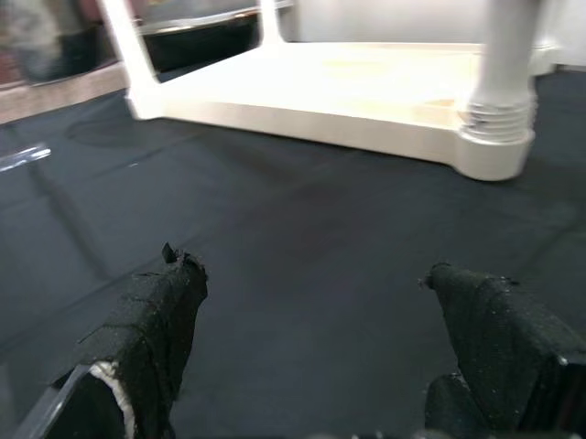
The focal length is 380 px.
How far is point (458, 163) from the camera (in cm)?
30.0
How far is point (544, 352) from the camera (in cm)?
6.4
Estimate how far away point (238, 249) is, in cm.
25.1
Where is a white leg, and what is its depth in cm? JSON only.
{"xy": [495, 133], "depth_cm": 27.1}
